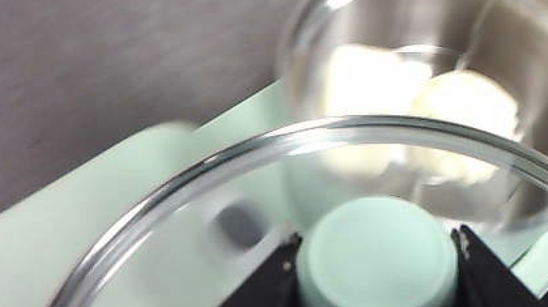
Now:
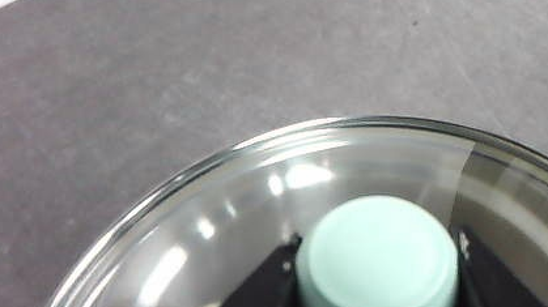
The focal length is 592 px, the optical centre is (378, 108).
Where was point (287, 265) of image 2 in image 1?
on the gripper
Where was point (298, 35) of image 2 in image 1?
out of view
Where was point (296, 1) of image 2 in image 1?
out of view
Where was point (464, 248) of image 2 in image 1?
on the gripper
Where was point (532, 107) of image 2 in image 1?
out of view
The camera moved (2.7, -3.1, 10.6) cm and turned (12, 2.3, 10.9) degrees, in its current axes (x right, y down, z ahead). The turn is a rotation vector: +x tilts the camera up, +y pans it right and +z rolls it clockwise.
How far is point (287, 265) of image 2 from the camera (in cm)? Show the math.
Same point in image 1: it moves with the camera, so can't triangulate
Depth by eye: about 10.5 cm
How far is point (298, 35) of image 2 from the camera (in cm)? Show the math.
Same point in image 1: out of view, so can't triangulate
Depth by eye: about 50.0 cm
